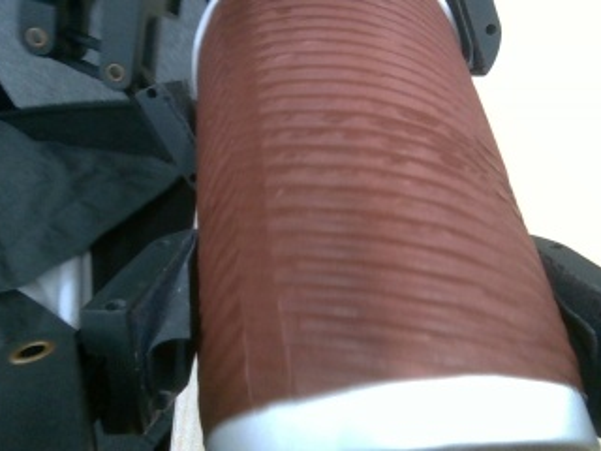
**Question:** Guess how far the cup seen at (357,215) is from the lens. No need to be exact.
**Answer:** about 6 cm

**Question:** Depth estimate for pixel (581,143), please. No need to be exact.
**Answer:** about 21 cm

**Question:** How far is pixel (230,322) from me, looking through this camera? No need to be exact.
**Answer:** about 6 cm

